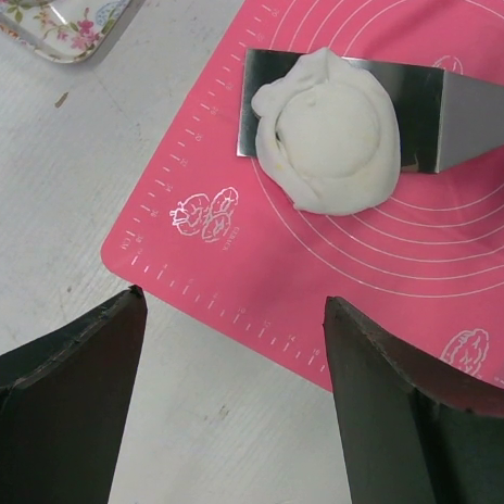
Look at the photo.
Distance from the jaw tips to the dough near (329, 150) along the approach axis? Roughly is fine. approximately 15 centimetres
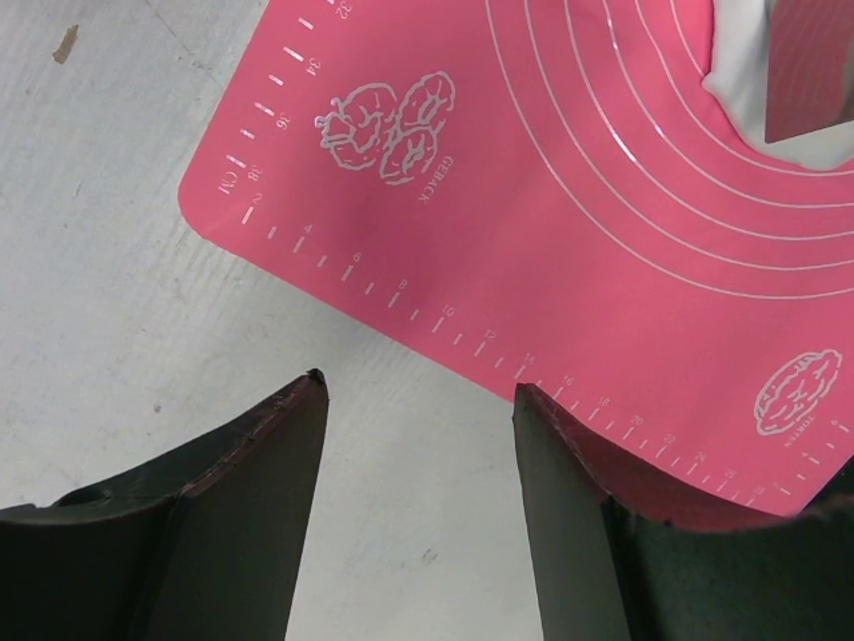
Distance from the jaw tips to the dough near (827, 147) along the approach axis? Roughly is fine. approximately 10 centimetres
